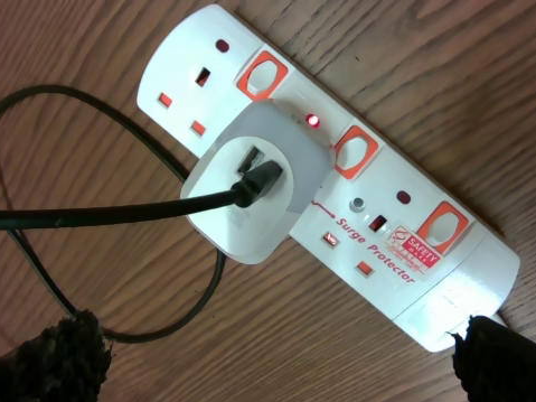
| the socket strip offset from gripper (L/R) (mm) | right: 45 |
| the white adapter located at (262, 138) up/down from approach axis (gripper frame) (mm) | up: 35 |
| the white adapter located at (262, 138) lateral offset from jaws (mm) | left: 11 |
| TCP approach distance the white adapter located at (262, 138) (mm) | 65 |
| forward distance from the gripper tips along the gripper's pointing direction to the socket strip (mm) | 79 |
